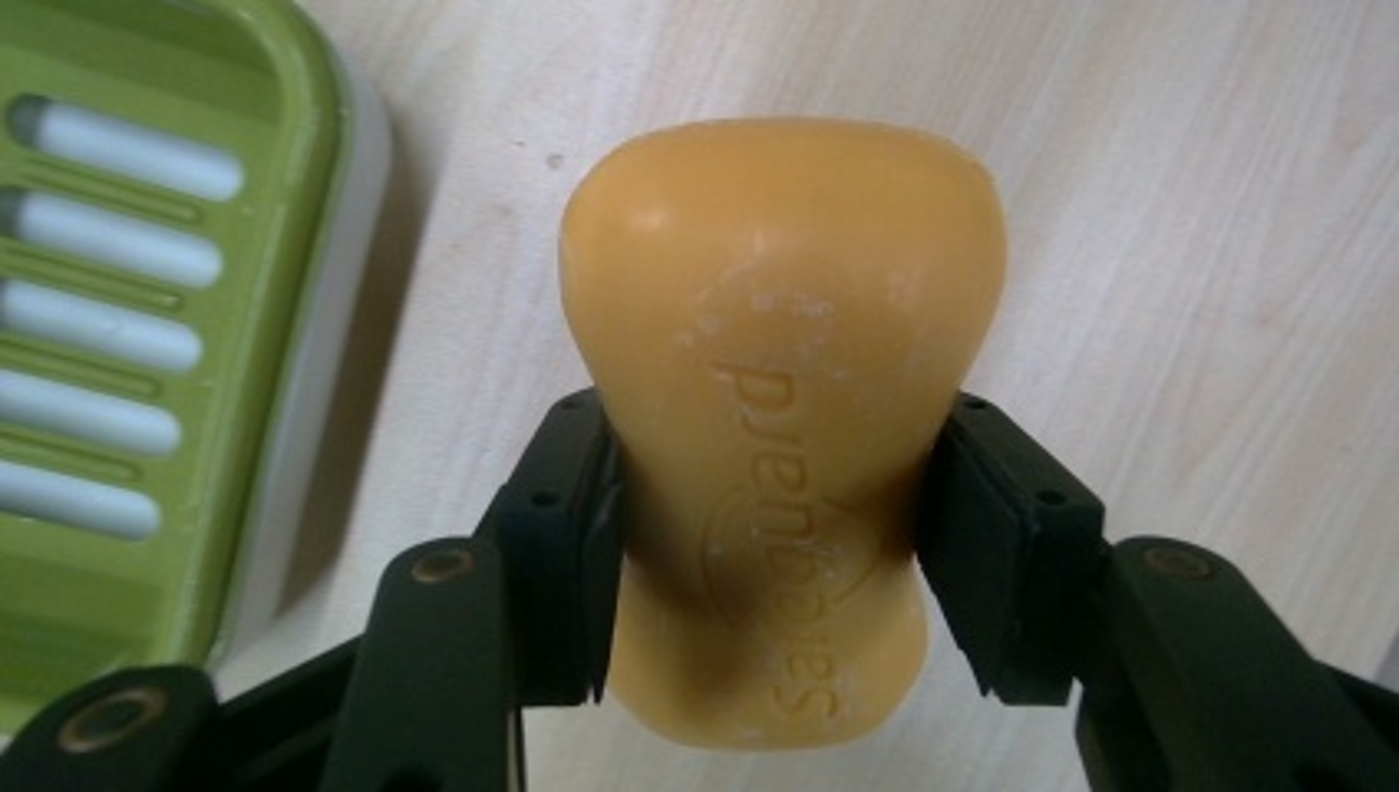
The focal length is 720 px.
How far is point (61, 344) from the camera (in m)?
0.139
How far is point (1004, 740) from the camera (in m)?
0.176
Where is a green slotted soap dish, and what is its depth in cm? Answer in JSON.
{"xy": [150, 331], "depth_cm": 14.0}
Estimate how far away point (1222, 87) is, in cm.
16.2
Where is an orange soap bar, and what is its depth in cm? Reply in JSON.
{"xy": [783, 348], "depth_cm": 6.9}
